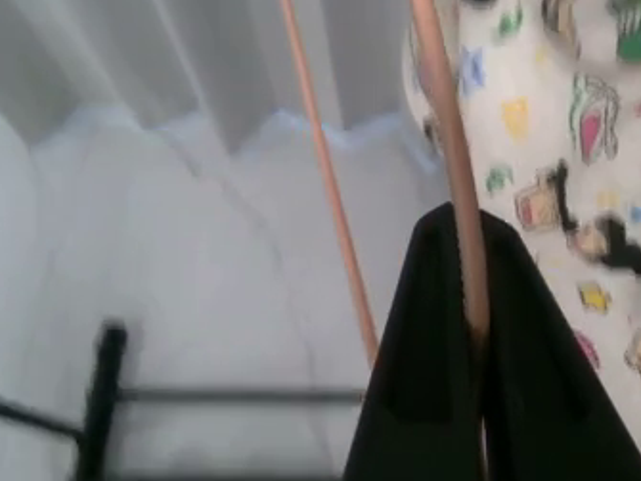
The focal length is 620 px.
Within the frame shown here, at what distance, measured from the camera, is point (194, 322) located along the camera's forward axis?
1215mm

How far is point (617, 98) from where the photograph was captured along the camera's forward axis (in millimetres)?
264

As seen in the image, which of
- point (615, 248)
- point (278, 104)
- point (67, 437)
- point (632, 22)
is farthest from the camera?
point (278, 104)

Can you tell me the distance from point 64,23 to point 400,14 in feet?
1.957

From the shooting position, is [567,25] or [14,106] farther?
[14,106]

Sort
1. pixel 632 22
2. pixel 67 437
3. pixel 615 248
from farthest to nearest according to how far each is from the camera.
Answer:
pixel 67 437 > pixel 615 248 > pixel 632 22

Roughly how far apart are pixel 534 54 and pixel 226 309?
3.232 feet

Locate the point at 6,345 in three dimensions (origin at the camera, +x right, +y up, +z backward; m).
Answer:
(-0.579, -0.197, -1.236)

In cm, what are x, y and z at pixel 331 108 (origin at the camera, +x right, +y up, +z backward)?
(2.6, 26.6, -126.2)

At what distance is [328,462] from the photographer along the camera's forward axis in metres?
1.076

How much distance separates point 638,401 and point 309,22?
85.1 centimetres

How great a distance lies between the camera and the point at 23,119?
1.359 metres

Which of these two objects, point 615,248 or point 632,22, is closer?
point 632,22

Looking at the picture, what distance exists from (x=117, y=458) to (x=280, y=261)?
1.478 feet

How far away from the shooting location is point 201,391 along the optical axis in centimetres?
114.9

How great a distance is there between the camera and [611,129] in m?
0.276

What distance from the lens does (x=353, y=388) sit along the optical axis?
3.684ft

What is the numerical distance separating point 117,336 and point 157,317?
7.8 centimetres

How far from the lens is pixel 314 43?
1.103 metres

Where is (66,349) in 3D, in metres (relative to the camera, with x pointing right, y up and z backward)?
(-0.468, -0.204, -1.221)

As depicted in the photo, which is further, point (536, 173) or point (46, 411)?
point (46, 411)

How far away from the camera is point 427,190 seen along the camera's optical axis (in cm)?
126.8

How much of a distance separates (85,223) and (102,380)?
34.3 cm
